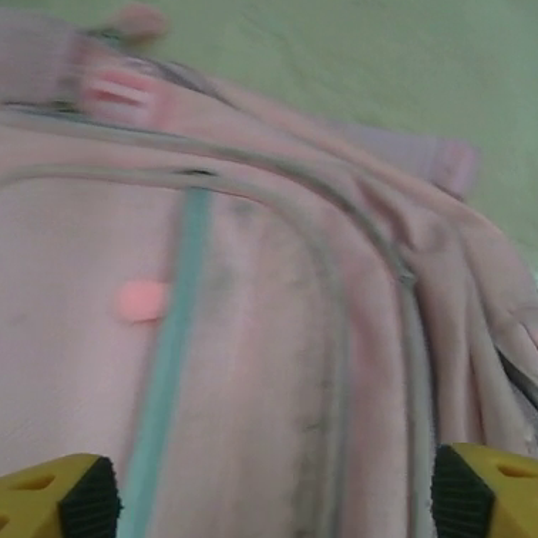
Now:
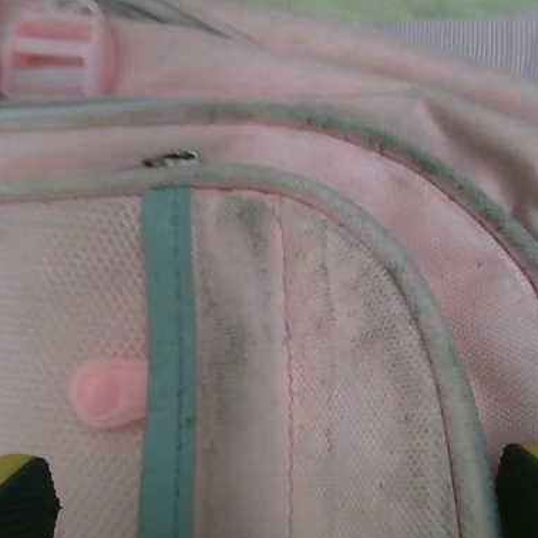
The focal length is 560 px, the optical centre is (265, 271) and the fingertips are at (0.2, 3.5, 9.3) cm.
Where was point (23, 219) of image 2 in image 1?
[97, 190]
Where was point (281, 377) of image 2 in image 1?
[246, 299]
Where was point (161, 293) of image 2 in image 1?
[182, 246]
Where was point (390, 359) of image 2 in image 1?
[306, 295]
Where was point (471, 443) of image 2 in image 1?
[340, 338]
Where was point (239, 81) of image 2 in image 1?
[243, 138]
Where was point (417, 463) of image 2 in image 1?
[314, 344]
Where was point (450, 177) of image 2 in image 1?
[355, 216]
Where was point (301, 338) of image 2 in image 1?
[260, 280]
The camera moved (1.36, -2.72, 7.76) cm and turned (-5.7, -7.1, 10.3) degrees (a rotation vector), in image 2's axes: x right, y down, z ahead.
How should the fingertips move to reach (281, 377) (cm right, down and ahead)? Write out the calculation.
In image 1: (246, 299)
Lens distortion: small
Corrected for the turn = (246, 299) rotated by (5.7, 7.1, -10.3) degrees = (316, 240)
Disparity in y = 240 - 377 = -137 px
Pixels from centre = 240 - 271 = -31 px
Depth = (focal length * move down - pixels from centre * move ahead) / disparity = (560 * (-2.72) - (-31) * 7.76) / (-137) = (-1523.2 - (-240.56)) / (-137) = -1282.64 / (-137) = 9.4 cm
Right of the camera = (x - centre x) * depth / focal length = (281 - 265) * 9.4 / 560 = 0.3 cm
Down from the camera = (y - centre y) * depth / focal length = (377 - 271) * 9.4 / 560 = 1.8 cm
Offset = (right, down, depth) - fingertips = (0.3, 1.8, 9.4) - (0.2, 3.5, 9.3) = (0.1, -1.7, 0.1) cm
Between the fingers? maybe
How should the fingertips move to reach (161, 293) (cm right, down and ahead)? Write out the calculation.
In image 1: (182, 246)
Lens distortion: small
Corrected for the turn = (182, 246) rotated by (5.7, 7.1, -10.3) degrees = (243, 200)
Disparity in y = 200 - 293 = -93 px
Pixels from centre = 200 - 271 = -71 px
Depth = (focal length * move down - pixels from centre * move ahead) / disparity = (560 * (-2.72) - (-71) * 7.76) / (-93) = (-1523.2 - (-550.96)) / (-93) = -972.24 / (-93) = 10.5 cm
Right of the camera = (x - centre x) * depth / focal length = (161 - 265) * 10.5 / 560 = -1.9 cm
Down from the camera = (y - centre y) * depth / focal length = (293 - 271) * 10.5 / 560 = 0.4 cm
Offset = (right, down, depth) - fingertips = (-1.9, 0.4, 10.5) - (0.2, 3.5, 9.3) = (-2.1, -3.1, 1.2) cm
Between the fingers? no
